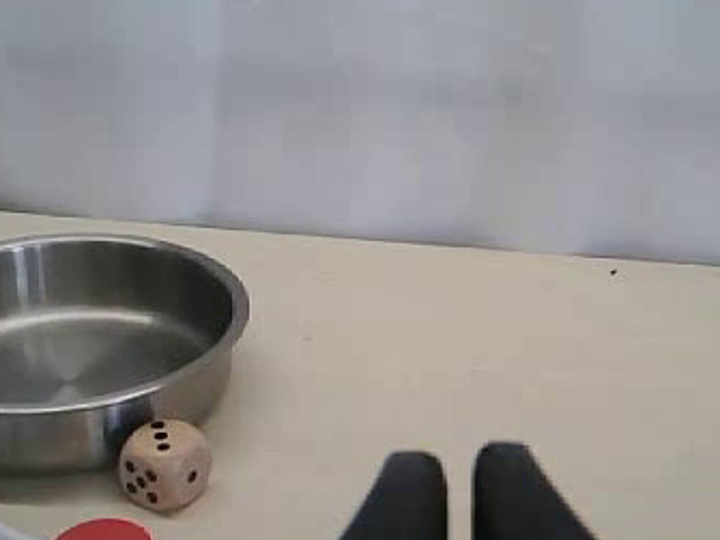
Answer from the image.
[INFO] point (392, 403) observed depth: 0.54 m.
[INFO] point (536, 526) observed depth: 0.09 m.
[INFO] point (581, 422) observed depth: 0.53 m.
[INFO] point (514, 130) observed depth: 0.68 m.
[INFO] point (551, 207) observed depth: 0.71 m.
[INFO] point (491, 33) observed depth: 0.66 m.
